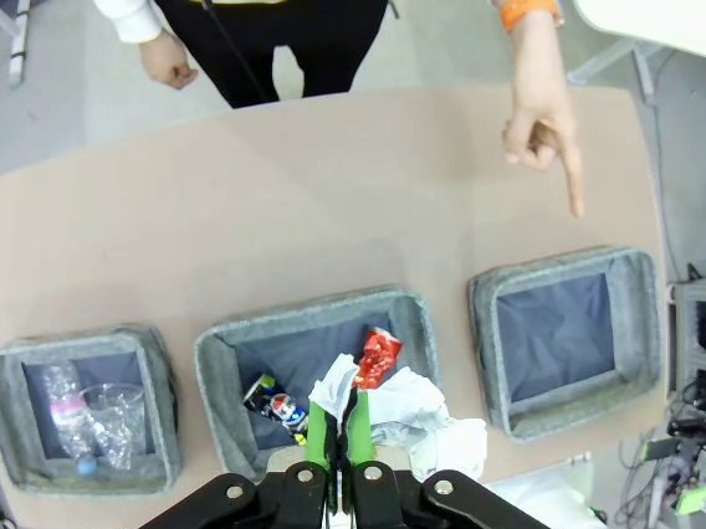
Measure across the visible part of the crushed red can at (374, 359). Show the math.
Physical span: about 4.1 cm
Edge pixels: (361, 355), (392, 366)
Span in the image = sqrt((392 - 361)^2 + (366 - 355)^2) = 33 px
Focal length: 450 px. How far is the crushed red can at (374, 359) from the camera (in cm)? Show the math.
Distance = focal length * physical span / span in the image = 450 * 4.1 / 33 = 55.9 cm
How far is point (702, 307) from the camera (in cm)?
136.0
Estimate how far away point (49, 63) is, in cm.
136.9
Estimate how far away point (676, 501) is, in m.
1.497
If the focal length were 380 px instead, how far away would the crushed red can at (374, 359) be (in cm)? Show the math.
Distance = focal length * physical span / span in the image = 380 * 4.1 / 33 = 47.2 cm
